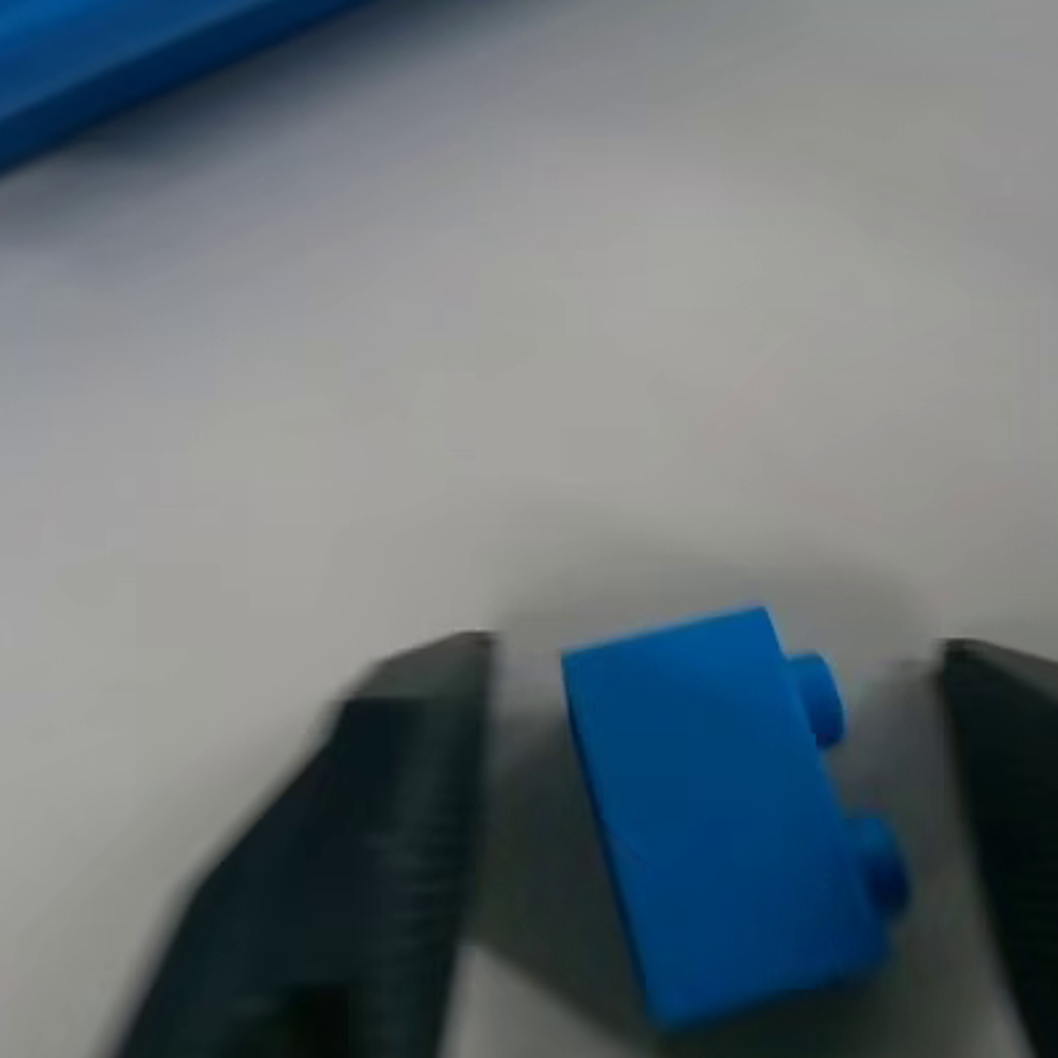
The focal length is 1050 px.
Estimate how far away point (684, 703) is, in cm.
9.1
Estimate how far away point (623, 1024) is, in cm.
8.6
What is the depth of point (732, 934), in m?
0.080
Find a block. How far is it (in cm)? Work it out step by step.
Pixel: (727, 822)
Edge pixels: (688, 625), (788, 994)
Apparent span = √((788 − 688)² + (994 − 625)²) = 382 px
Physical span ≈ 3.2 cm
Distance = focal length × physical span ÷ apparent span = 1050 × 3.2 ÷ 382 = 8.8 cm
